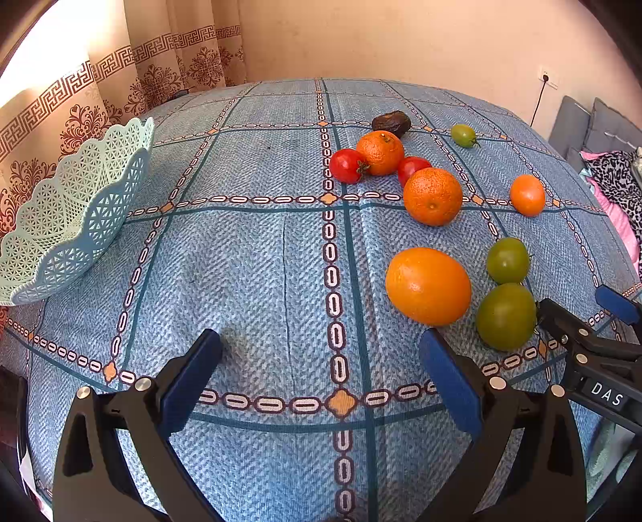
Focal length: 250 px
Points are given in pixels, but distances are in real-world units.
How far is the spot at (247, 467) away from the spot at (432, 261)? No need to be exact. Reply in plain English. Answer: It comes to 121 mm.
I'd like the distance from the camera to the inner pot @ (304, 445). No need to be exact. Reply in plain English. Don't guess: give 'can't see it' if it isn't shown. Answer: can't see it
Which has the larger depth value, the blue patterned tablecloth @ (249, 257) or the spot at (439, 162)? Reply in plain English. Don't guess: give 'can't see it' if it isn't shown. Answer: Farther: the spot at (439, 162)
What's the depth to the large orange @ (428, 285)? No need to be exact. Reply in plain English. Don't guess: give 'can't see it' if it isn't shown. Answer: About 96 mm from the camera.
